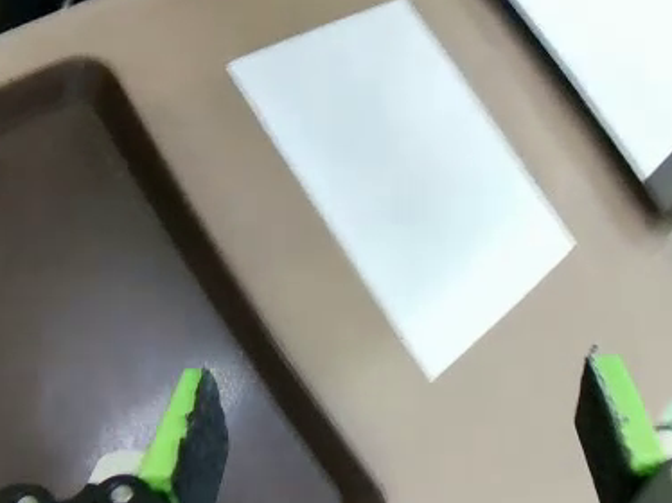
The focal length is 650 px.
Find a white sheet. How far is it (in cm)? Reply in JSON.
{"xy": [448, 230], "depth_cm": 54.8}
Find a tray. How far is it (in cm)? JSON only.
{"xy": [9, 342], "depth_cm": 35.0}
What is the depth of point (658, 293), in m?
0.646
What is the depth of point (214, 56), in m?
0.507
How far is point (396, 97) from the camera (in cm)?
57.8
